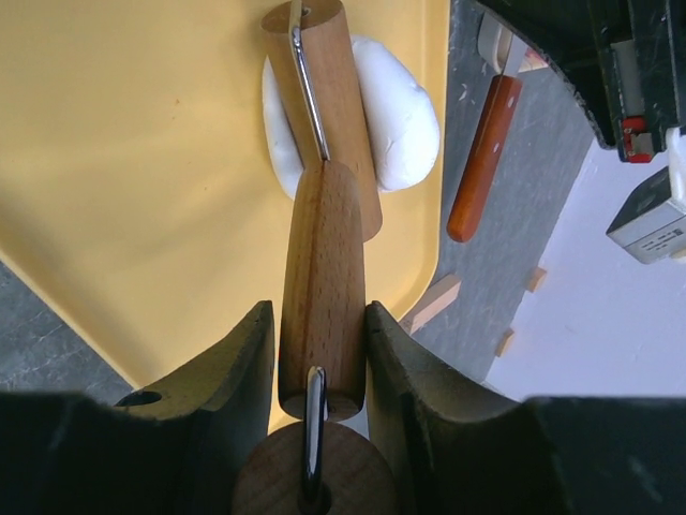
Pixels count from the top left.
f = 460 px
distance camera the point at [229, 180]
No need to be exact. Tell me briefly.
0.20 m or so.
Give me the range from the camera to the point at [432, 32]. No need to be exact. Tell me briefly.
About 0.24 m.
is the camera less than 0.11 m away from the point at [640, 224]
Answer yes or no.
no
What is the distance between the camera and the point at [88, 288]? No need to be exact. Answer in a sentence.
It's about 0.17 m away.
